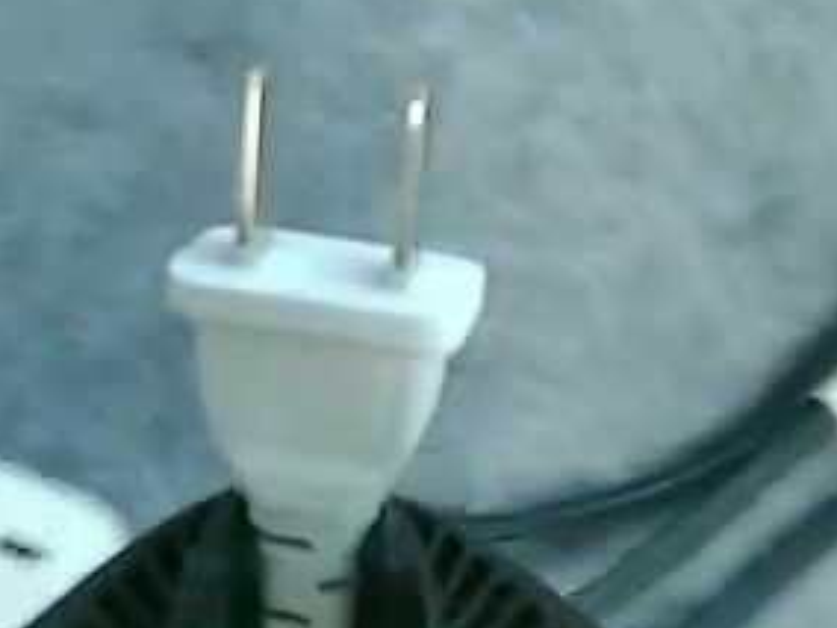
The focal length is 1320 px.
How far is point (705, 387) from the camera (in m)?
0.20
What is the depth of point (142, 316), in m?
0.20
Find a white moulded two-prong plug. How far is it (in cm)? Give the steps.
Location: (328, 337)
Endpoints: (197, 336), (430, 418)
Apparent size = √((430 − 197)² + (418 − 336)²) = 247 px
True size ≈ 2.2 cm
Depth = focal length × true size / apparent size = 1320 × 2.2 / 247 = 11.8 cm
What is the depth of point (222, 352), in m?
0.12
